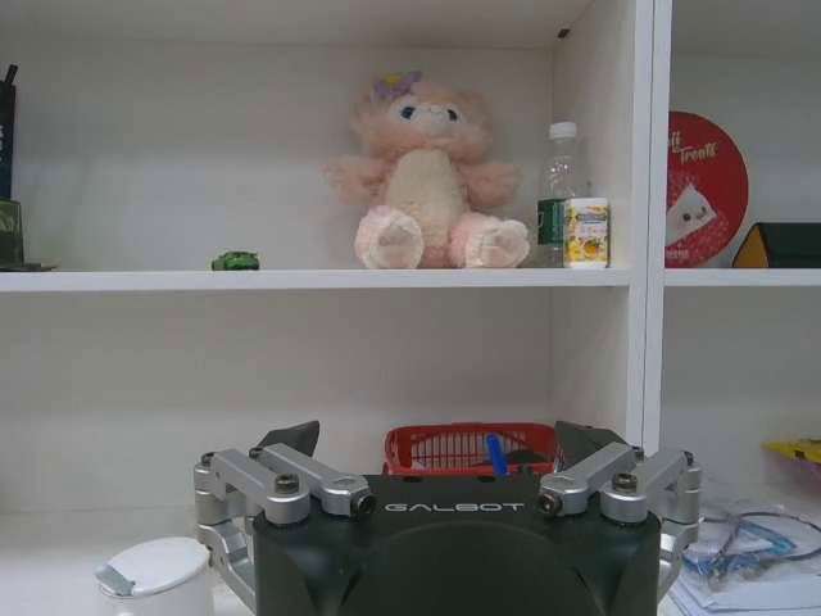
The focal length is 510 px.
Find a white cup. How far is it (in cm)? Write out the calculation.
Position in the image: (158, 578)
Opposite edges: (98, 576), (209, 576)
Span in pixels = 209 - 98 = 111 px
Physical span ≈ 8.7 cm
Distance from the camera = focal length × physical span / span in pixels = 510 × 8.7 / 111 = 40.0 cm
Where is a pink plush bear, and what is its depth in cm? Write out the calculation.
Position in the image: (423, 179)
Opposite edges: (326, 170), (517, 170)
Span in pixels = 517 - 326 = 191 px
Physical span ≈ 24.2 cm
Distance from the camera = focal length × physical span / span in pixels = 510 × 24.2 / 191 = 64.6 cm
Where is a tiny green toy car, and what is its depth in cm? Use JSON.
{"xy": [237, 259], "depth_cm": 58.6}
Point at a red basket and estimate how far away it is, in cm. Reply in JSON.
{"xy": [454, 448], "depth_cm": 76.5}
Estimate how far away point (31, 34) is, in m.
0.68
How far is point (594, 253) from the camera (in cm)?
57.0
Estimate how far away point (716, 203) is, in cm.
70.0
